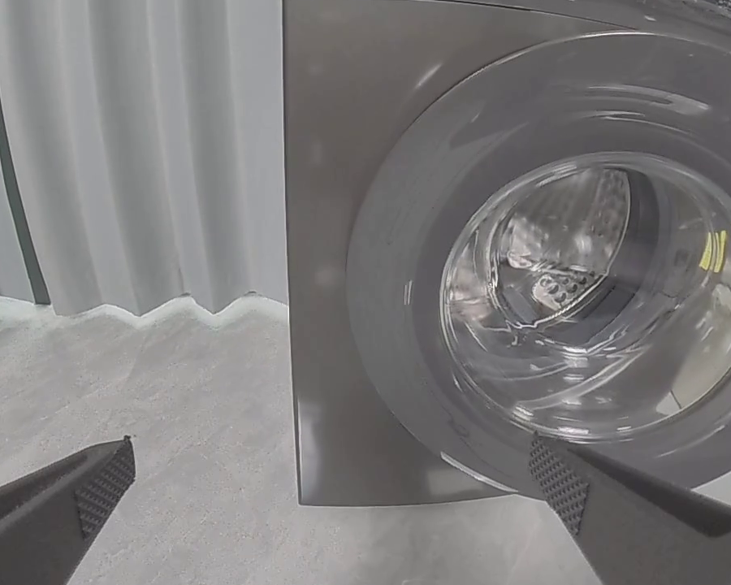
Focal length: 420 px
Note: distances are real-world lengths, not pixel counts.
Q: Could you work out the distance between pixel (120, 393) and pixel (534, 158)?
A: 887 mm
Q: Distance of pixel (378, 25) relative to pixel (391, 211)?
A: 159 mm
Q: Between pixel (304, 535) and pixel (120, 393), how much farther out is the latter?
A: 197 mm
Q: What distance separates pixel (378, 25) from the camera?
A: 305 mm
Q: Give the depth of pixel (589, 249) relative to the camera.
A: 495 mm
